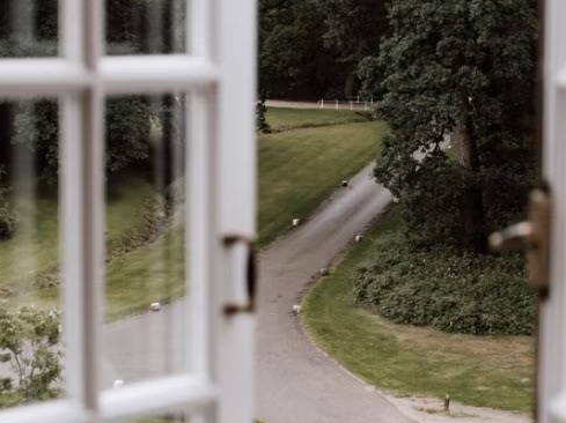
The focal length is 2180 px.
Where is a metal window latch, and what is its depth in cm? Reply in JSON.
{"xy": [531, 240], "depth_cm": 260.7}
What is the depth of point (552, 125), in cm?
260.1
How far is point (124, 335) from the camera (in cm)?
275.5
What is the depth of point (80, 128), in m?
2.551
